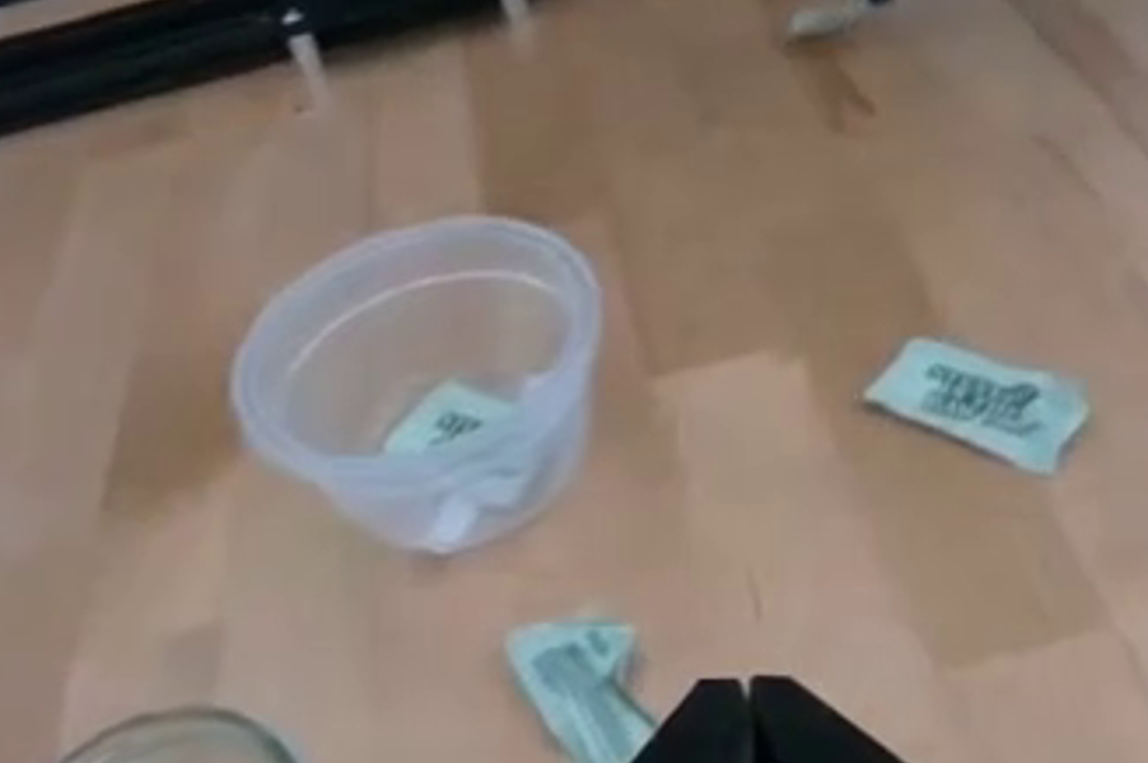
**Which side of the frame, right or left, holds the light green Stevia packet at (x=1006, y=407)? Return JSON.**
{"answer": "right"}

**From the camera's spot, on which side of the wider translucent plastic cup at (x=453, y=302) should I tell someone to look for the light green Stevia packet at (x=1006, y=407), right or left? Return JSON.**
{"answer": "right"}

